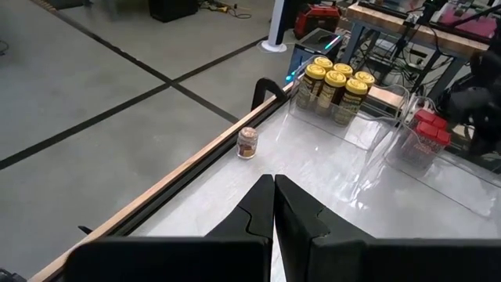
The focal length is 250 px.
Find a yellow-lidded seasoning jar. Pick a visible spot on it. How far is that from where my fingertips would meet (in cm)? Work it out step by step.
Where the fingertips would meet: pixel (275, 187), depth ≈ 11.0 cm
Yellow-lidded seasoning jar: pixel (333, 88), depth ≈ 59.6 cm
Forward = object depth - fingertip depth = 59.6 - 11.0 = 48.6 cm
Right of the fingertips ≈ 18.0 cm
Down from the fingertips ≈ -14.6 cm
Distance = sqrt(forward^2 + right^2 + down^2) = sqrt(48.6^2 + 18.0^2 + (-14.6)^2) = 53.8 cm
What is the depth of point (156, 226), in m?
0.40
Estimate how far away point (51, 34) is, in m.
2.54
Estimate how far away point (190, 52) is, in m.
2.67
